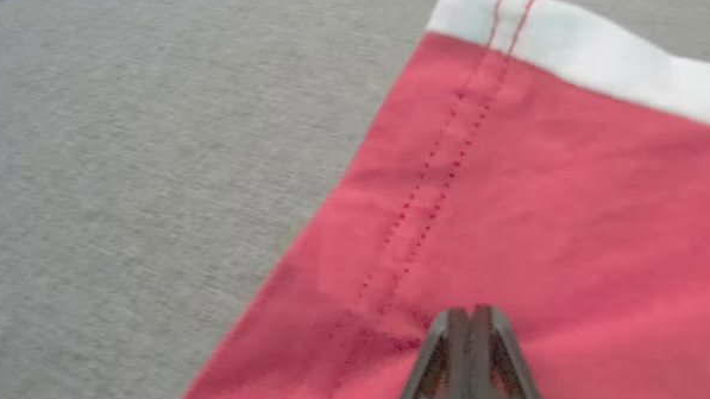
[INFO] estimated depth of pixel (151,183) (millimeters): 179
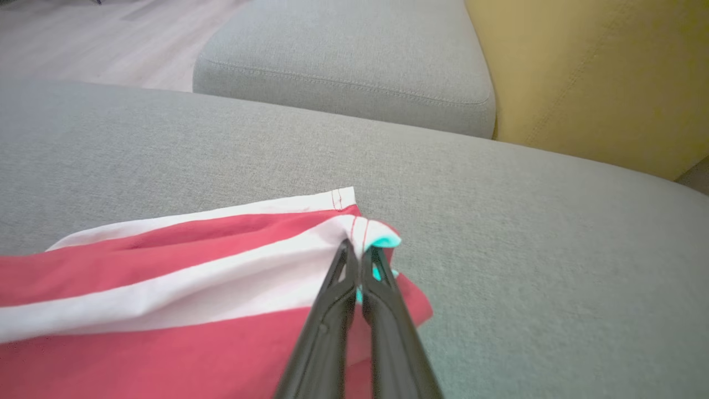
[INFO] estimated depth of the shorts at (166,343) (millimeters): 135
